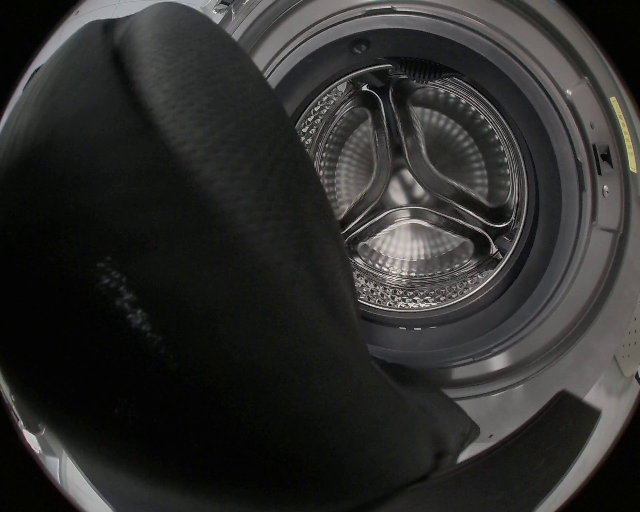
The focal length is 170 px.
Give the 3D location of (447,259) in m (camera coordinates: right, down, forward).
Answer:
(0.306, 0.010, 0.359)

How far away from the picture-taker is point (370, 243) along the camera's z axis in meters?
0.47

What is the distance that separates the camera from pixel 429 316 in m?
0.19

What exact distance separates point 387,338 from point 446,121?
422 mm

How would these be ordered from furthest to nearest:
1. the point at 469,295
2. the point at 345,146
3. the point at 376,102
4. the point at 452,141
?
1. the point at 345,146
2. the point at 376,102
3. the point at 452,141
4. the point at 469,295

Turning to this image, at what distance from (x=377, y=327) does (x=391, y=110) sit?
441mm

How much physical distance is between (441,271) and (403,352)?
294 millimetres

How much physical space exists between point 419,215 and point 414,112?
0.764 feet

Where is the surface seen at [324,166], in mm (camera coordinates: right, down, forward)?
(11, -246, 442)

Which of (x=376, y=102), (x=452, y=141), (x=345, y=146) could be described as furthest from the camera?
(x=345, y=146)

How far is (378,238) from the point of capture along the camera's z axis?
0.45 meters

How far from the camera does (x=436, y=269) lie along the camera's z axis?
37.7cm

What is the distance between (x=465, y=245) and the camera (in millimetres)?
325

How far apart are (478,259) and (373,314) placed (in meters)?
0.30

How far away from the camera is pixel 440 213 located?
0.32m

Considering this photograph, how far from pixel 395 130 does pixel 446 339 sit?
0.40 m

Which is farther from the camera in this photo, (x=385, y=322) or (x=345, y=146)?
(x=345, y=146)

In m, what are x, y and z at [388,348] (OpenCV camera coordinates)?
(0.081, 0.111, 0.182)

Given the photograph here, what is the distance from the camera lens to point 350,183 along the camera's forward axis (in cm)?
43.4

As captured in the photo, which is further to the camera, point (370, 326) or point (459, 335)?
point (370, 326)

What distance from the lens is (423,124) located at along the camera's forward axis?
0.28m

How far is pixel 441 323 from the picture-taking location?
172 mm

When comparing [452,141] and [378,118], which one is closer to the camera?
[452,141]
